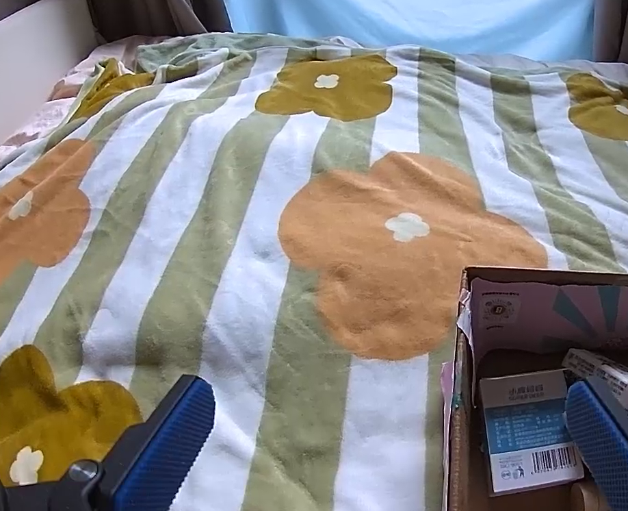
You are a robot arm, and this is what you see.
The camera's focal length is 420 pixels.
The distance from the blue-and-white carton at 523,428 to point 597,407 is 19.4 cm.
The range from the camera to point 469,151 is 54.2 cm.
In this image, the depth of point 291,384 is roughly 35.1 cm.
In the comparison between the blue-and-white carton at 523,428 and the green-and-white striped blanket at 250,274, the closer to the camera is the blue-and-white carton.
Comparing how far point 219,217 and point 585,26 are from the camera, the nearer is point 219,217.
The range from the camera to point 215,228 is 47.6 cm.
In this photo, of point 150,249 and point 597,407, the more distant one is point 150,249.
